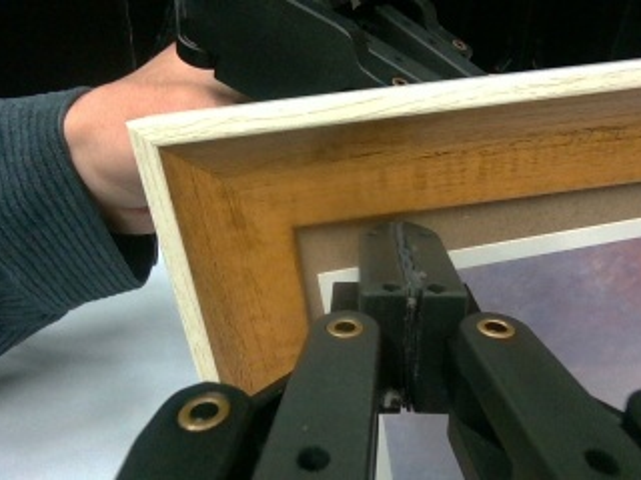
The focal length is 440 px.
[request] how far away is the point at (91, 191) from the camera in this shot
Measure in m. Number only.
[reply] 0.172
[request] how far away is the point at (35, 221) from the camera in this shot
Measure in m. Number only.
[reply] 0.170
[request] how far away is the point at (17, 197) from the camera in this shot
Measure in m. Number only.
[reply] 0.165
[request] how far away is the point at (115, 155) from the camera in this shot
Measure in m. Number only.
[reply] 0.157
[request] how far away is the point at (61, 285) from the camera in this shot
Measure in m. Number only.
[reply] 0.187
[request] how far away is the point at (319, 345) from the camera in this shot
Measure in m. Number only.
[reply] 0.066
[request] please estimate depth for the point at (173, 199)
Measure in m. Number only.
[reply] 0.089
